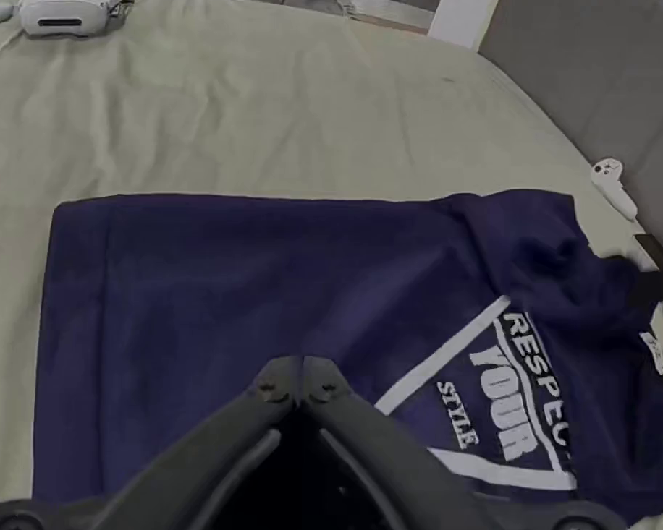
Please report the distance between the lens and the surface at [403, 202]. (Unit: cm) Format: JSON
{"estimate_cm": 43.2}
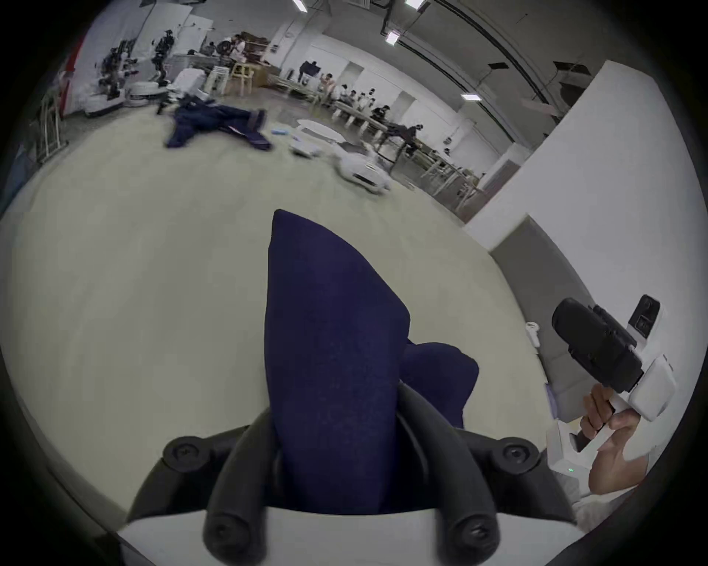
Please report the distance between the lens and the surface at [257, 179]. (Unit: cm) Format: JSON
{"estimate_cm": 36.2}
